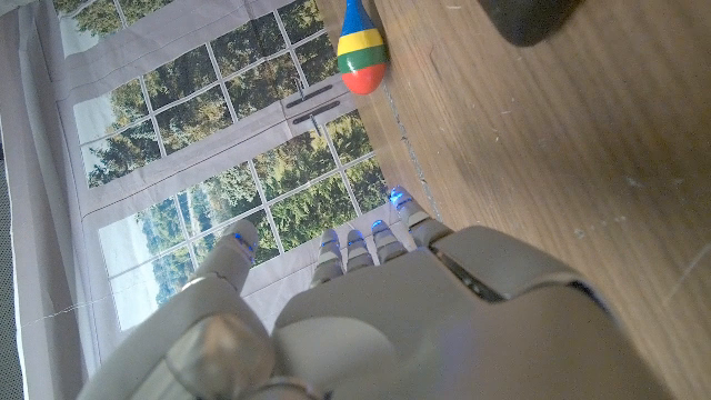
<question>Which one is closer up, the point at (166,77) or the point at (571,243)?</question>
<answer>the point at (571,243)</answer>
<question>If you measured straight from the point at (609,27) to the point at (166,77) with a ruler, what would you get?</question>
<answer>roughly 868 millimetres</answer>
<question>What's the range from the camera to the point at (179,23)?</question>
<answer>roughly 692 millimetres</answer>
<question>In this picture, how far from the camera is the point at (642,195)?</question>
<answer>roughly 93 millimetres</answer>
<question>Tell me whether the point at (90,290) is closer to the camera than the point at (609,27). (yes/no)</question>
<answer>no</answer>
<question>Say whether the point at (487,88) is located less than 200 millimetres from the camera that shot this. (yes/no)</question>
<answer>yes</answer>
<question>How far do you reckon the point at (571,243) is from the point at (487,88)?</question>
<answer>roughly 94 millimetres</answer>
